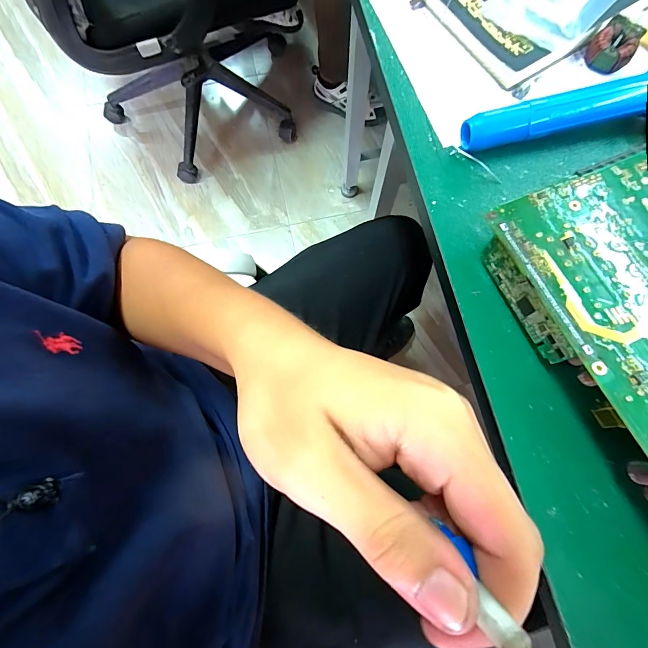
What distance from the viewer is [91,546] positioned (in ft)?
0.594

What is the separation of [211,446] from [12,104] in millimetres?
1638

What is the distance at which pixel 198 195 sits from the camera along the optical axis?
45.66 inches

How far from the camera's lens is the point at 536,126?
261mm

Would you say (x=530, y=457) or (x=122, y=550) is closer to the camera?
(x=122, y=550)

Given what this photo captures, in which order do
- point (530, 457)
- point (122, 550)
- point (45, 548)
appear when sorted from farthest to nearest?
point (530, 457) → point (122, 550) → point (45, 548)

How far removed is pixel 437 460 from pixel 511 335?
0.575 feet

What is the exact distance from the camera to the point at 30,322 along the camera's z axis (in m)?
0.197

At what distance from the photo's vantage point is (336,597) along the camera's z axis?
1.067ft

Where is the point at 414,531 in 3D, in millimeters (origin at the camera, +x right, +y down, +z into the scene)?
(25, 58, 95)

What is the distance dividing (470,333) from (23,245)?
0.292 meters

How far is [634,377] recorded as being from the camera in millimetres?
187

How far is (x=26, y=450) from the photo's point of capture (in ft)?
0.555

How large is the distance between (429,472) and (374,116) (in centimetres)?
131.9

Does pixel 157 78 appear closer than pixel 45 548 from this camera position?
No

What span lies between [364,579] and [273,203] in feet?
3.431

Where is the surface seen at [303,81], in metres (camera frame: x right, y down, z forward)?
(-0.071, -0.846, 1.218)

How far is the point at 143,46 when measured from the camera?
2.486 ft

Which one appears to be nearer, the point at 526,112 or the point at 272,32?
the point at 526,112

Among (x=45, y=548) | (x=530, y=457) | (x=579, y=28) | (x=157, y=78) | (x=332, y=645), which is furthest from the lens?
(x=157, y=78)

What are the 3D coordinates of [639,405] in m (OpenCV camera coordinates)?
(0.170, 0.044, 0.182)

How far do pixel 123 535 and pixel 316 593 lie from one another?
0.217 m

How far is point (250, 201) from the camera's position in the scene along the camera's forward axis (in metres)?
1.141
